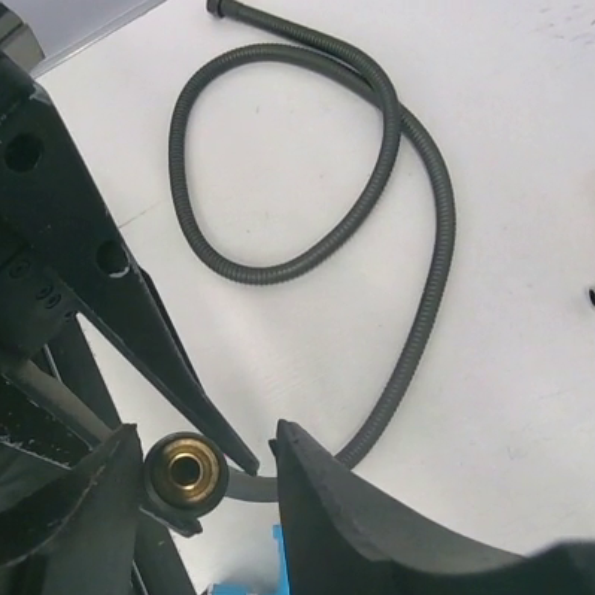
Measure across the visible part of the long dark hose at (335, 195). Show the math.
Physical size: about 18.9 cm
Opposite edges: (221, 275), (427, 132)
Size in the image = sqrt((427 - 221)^2 + (275 - 132)^2) = 251 px
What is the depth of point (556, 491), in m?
0.36
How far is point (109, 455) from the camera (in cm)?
11.7
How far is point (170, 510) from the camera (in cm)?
15.6
